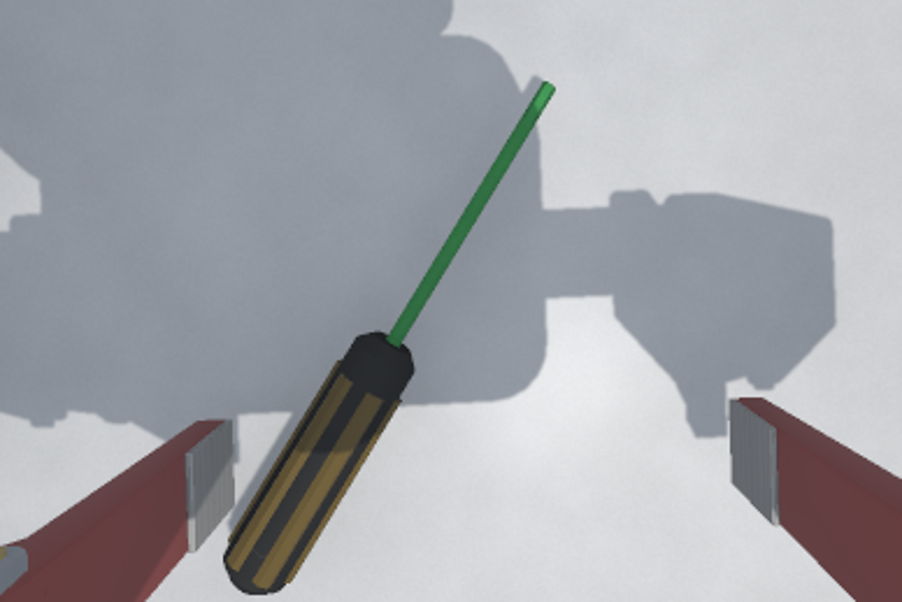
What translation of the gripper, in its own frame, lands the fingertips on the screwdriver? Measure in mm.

Left: 29 millimetres, then up: 7 millimetres, then back: 1 millimetre

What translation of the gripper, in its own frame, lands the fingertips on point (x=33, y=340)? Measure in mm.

Left: 105 millimetres, then up: 21 millimetres, then forward: 13 millimetres

